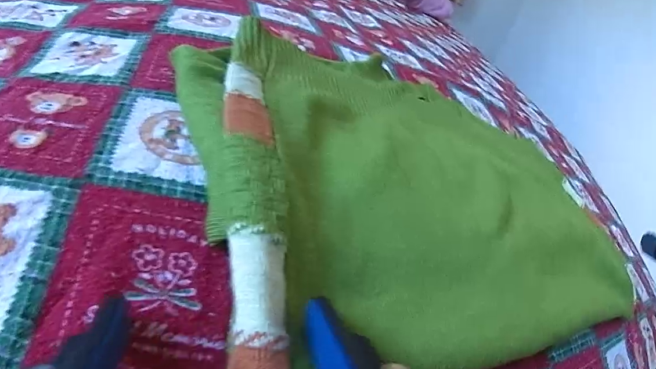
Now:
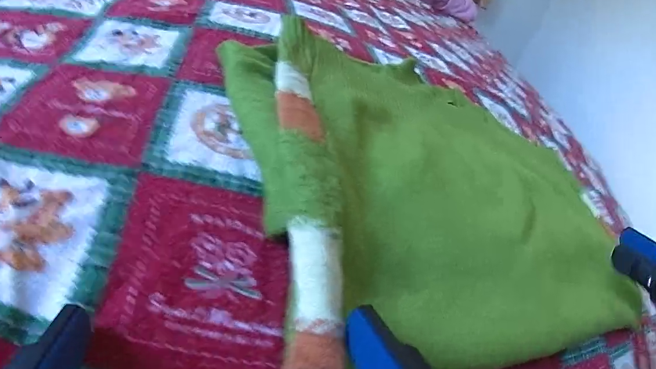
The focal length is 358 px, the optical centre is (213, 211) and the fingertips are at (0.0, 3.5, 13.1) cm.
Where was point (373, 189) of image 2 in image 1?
[329, 190]
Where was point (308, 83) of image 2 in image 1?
[261, 84]
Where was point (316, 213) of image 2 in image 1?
[256, 219]
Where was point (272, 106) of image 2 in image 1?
[220, 109]
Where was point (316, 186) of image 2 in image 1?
[258, 191]
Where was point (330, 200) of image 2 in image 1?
[273, 204]
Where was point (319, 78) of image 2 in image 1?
[274, 78]
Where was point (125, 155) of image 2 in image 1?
[71, 166]
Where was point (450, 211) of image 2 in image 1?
[418, 208]
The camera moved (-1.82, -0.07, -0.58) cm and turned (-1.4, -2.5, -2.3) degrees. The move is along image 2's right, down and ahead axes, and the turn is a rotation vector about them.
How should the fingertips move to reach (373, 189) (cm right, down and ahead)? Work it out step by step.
Match in image 1: (329, 190)
Lens distortion: too large to triangulate
Estimated depth ≈ 16.5 cm
Right of the camera ≈ 7.9 cm
Down from the camera ≈ -1.1 cm
From the fingertips = (right, down, depth) − fingertips = (7.9, -1.1, 16.5) − (0.0, 3.5, 13.1) = (7.9, -4.6, 3.4) cm
Would the fingertips close on that exact spot? no
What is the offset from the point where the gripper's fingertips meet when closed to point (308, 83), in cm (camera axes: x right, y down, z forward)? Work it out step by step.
Match in image 1: (261, 84)
Lens distortion: too large to triangulate
Estimated depth ≈ 21.1 cm
Right of the camera ≈ 6.0 cm
Down from the camera ≈ -8.1 cm
From the fingertips = (right, down, depth) − fingertips = (6.0, -8.1, 21.1) − (0.0, 3.5, 13.1) = (6.0, -11.6, 8.0) cm
Would the fingertips close on that exact spot? no
